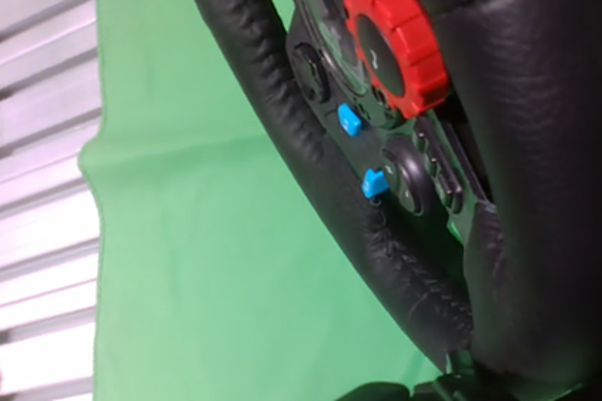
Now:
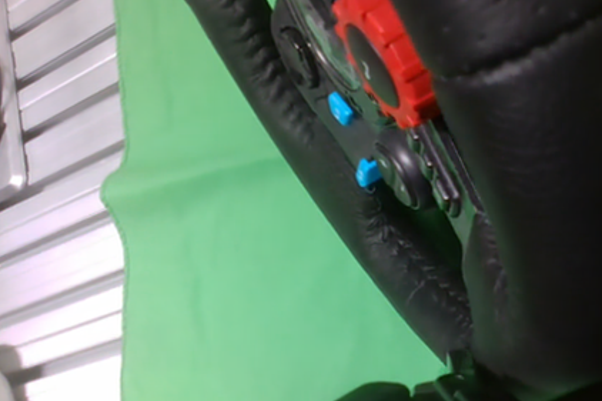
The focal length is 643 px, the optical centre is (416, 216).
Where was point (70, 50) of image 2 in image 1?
[46, 10]
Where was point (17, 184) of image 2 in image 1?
out of view
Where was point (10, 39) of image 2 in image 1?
out of view
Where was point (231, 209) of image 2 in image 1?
[213, 185]
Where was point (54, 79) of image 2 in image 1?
[28, 39]
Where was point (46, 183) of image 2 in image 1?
[17, 146]
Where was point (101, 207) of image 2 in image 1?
[77, 175]
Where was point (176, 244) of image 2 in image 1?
[154, 217]
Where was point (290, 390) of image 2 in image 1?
[267, 365]
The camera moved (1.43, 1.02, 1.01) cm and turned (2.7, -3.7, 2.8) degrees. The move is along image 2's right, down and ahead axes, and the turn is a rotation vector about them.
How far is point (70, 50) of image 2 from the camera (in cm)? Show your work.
Same point in image 1: (46, 10)
Lens distortion: small
With the camera's turn undone = (46, 10) rotated by (-2.7, 3.7, -2.8) degrees = (95, 66)
Shift in x = 95 − 70 = 25 px
Pixels from centre = 95 − 416 = -321 px
Depth = (focal length × move right − pixels from centre × move ahead) ÷ shift = (643 × 1.43 − (-321) × 1.01) ÷ 25 = (919.49 − (-324.21)) ÷ 25 = 1243.7 ÷ 25 = 49.7 cm
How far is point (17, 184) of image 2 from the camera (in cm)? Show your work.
Same point in image 1: out of view, so can't triangulate
Depth by eye ≈ 49.7 cm
